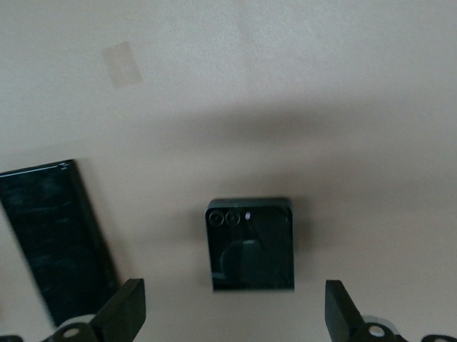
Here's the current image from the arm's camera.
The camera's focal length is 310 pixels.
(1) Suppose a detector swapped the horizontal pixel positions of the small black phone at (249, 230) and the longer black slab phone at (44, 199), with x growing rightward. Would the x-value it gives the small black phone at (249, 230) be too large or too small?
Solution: Too small
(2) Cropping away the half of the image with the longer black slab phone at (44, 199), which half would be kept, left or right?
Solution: Right
